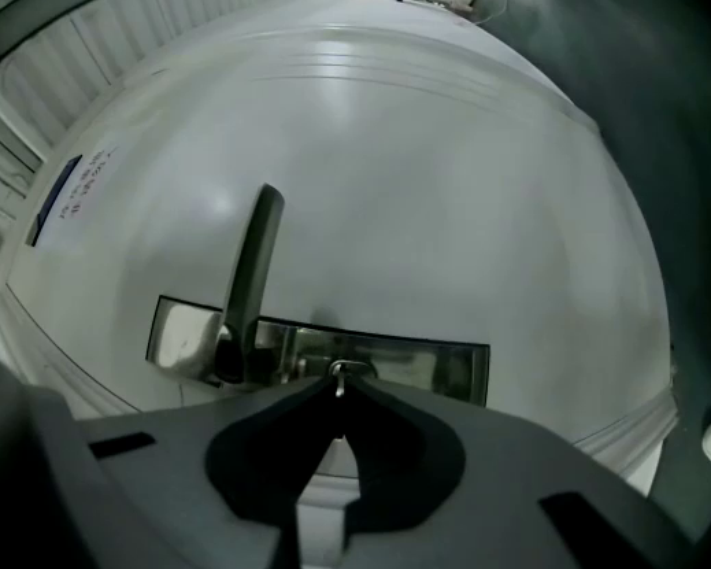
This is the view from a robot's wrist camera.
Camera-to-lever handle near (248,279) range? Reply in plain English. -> The camera is 11.7 cm from the lever handle near (248,279).
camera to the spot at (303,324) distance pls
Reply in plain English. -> Its depth is about 17.5 cm.
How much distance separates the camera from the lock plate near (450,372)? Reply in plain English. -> The lock plate near (450,372) sits about 17.0 cm away.
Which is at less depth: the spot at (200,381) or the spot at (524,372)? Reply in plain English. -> The spot at (200,381) is nearer the lens.
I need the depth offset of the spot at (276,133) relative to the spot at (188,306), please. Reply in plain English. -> That's about 7.4 cm.
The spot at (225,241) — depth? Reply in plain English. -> About 19.2 cm from the camera.
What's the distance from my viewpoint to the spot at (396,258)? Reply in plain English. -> Approximately 20.0 cm.
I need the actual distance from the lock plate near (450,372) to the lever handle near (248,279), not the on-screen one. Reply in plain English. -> 17.9 cm or so.
